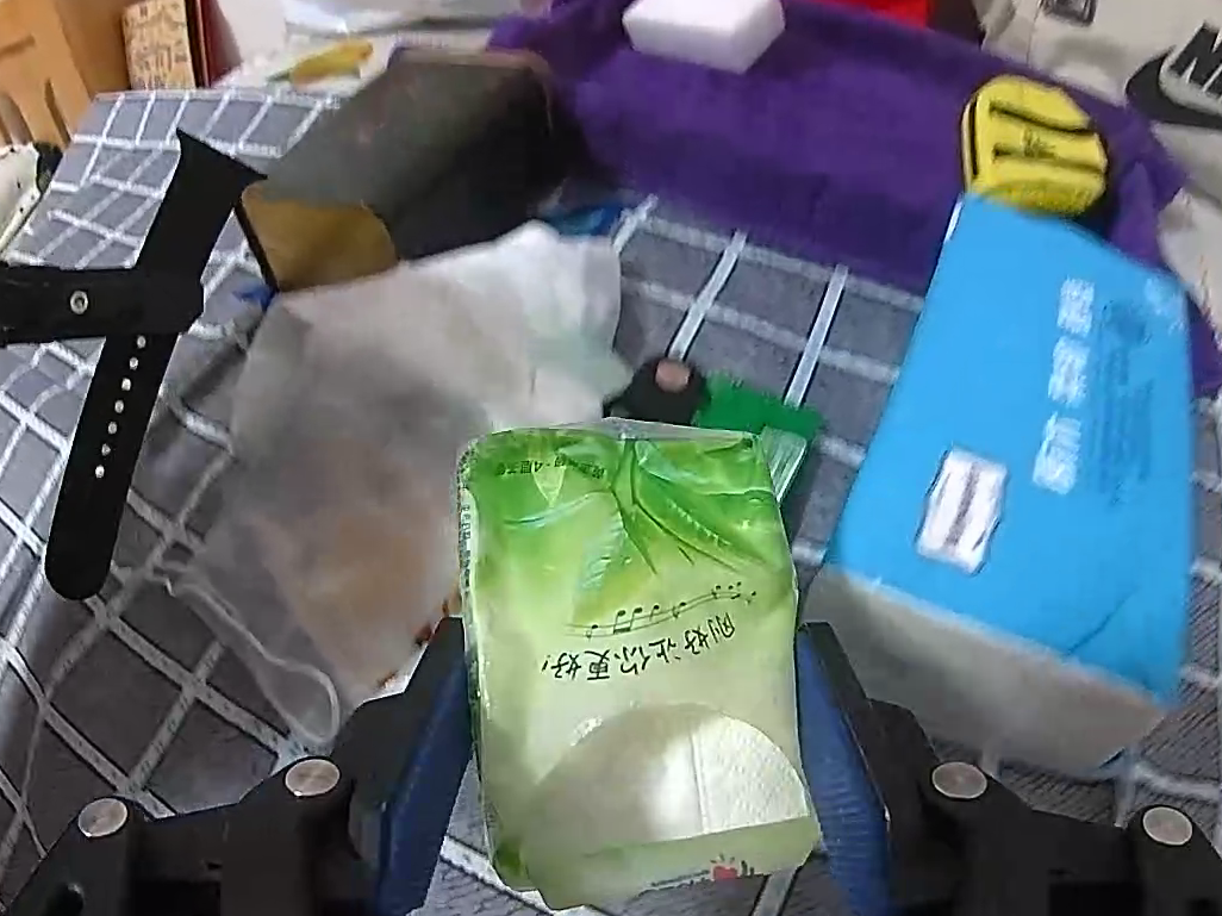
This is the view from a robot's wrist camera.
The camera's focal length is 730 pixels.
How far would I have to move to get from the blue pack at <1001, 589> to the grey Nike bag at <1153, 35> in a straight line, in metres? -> I'd say 0.375 metres.
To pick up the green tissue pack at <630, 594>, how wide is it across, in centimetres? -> 5.0 centimetres
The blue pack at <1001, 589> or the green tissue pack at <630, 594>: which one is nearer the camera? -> The green tissue pack sits closer.
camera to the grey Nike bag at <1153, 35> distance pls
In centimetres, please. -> 28.7 centimetres.
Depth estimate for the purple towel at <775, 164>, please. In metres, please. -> The camera is 0.260 metres from the purple towel at <775, 164>.
